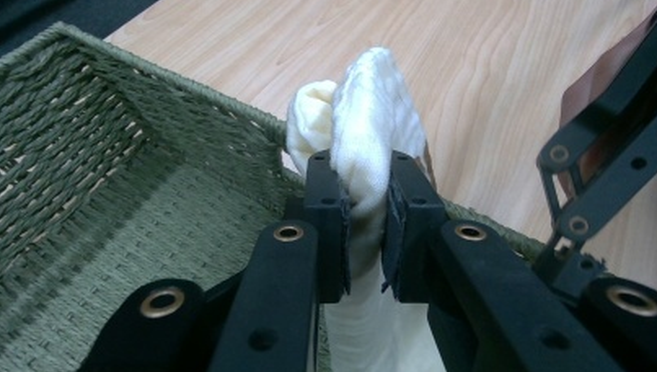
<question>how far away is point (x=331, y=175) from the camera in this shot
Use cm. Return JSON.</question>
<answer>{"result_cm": 9.6}</answer>
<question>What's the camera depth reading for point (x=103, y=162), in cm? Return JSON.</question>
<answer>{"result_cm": 27.3}</answer>
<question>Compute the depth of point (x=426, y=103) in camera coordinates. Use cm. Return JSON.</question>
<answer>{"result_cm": 33.4}</answer>
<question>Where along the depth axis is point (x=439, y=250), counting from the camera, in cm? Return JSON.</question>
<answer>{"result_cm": 7.5}</answer>
